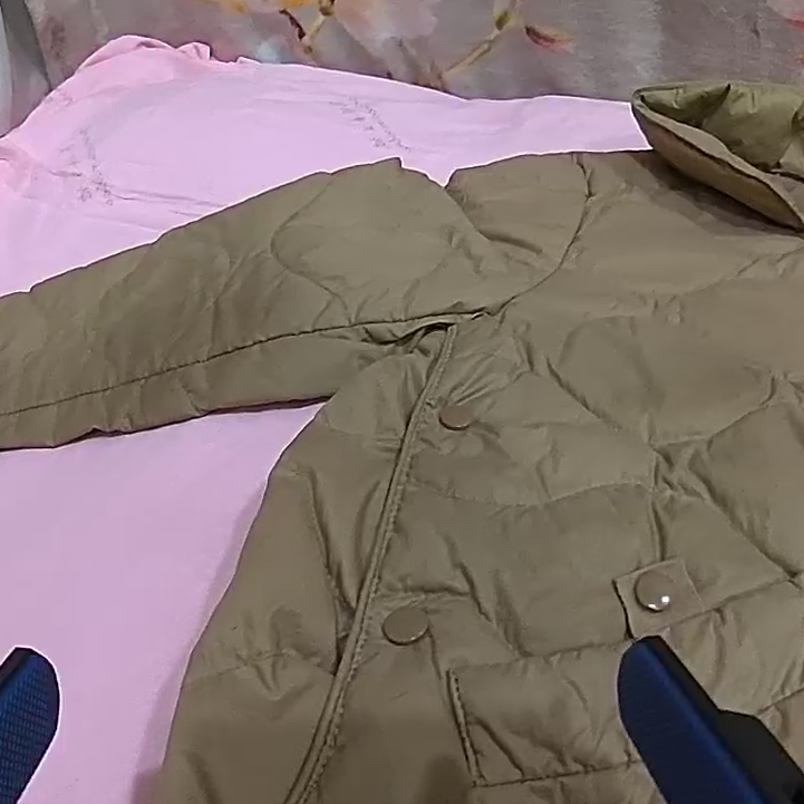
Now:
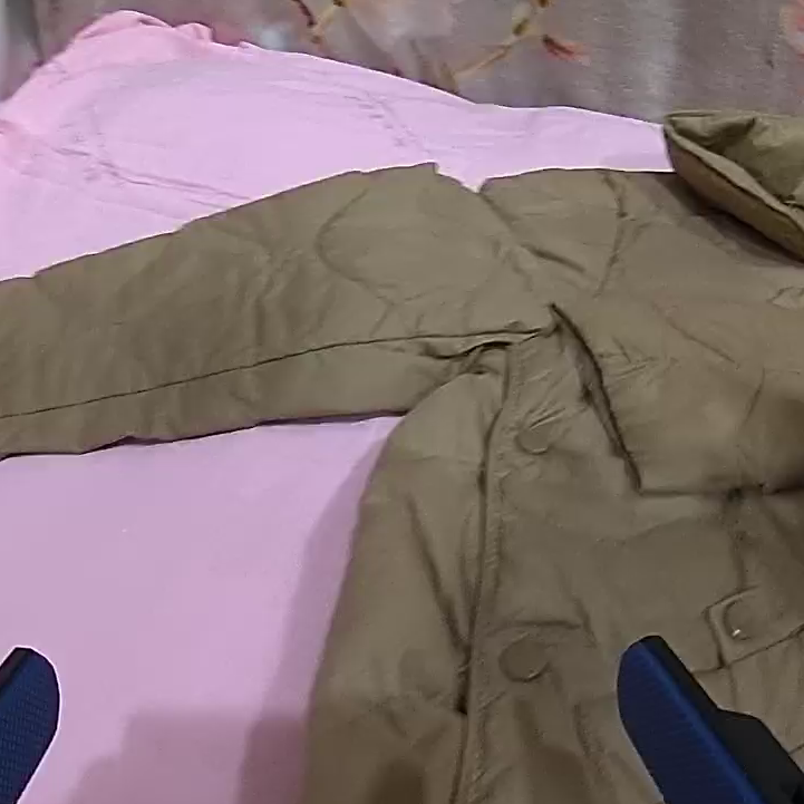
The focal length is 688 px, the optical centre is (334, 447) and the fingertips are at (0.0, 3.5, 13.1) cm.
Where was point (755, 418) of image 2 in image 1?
[698, 386]
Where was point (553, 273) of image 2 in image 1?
[507, 255]
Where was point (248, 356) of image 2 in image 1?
[201, 351]
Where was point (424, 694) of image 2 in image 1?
[300, 654]
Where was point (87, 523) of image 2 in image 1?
[50, 508]
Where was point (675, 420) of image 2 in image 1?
[607, 391]
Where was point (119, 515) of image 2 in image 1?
[77, 500]
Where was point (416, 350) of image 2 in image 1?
[358, 337]
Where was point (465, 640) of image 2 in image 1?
[352, 605]
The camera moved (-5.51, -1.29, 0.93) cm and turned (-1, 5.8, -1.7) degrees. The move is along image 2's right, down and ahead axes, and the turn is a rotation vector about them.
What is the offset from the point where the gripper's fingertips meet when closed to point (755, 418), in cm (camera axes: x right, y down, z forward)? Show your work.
Same point in image 1: (698, 386)
Lens distortion: too large to triangulate
Depth by eye ≈ 24.8 cm
Right of the camera ≈ 17.5 cm
Down from the camera ≈ -1.2 cm
From the fingertips = (right, down, depth) − fingertips = (17.5, -1.2, 24.8) − (0.0, 3.5, 13.1) = (17.5, -4.7, 11.7) cm
Between the fingers? no
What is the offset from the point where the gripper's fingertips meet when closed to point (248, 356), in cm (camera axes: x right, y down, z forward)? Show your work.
Same point in image 1: (201, 351)
Lens distortion: small
Corrected for the turn = (201, 351) rotated by (1, -5.8, 1.7) degrees = (130, 331)
Shift in x = 130 − 248 = -118 px
Pixels from centre = 130 − 334 = -204 px
Depth = (focal length × move right − pixels from centre × move ahead) ÷ shift = (688 × (-5.51) − (-204) × 0.93) ÷ (-118) = (-3790.88 − (-189.72)) ÷ (-118) = -3601.16 ÷ (-118) = 30.5 cm
Right of the camera = (x − centre x) × depth ÷ focal length = (248 − 334) × 30.5 ÷ 688 = -3.8 cm
Down from the camera = (y − centre y) × depth ÷ focal length = (356 − 447) × 30.5 ÷ 688 = -4.0 cm
From the fingertips = (right, down, depth) − fingertips = (-3.8, -4.0, 30.5) − (0.0, 3.5, 13.1) = (-3.8, -7.5, 17.4) cm
Between the fingers? no
